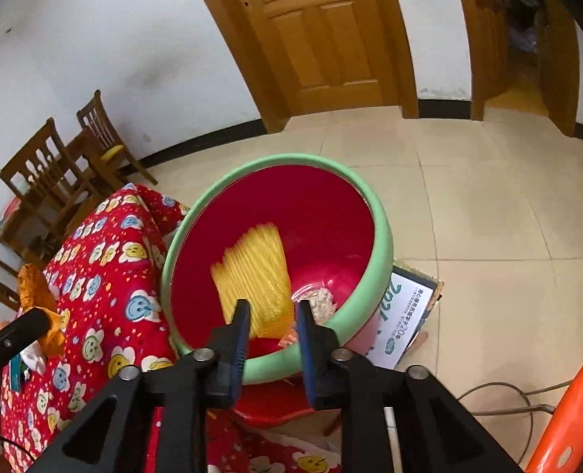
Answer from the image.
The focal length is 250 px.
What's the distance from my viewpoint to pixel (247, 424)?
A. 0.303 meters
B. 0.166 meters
B
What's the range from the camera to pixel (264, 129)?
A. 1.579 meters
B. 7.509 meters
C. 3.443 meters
A
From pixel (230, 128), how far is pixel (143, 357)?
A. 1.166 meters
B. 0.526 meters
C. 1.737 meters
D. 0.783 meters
C
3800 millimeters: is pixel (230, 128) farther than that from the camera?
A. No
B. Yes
A
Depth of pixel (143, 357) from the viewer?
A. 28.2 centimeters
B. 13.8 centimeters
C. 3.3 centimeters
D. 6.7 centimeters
B
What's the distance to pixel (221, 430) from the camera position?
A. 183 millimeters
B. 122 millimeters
B
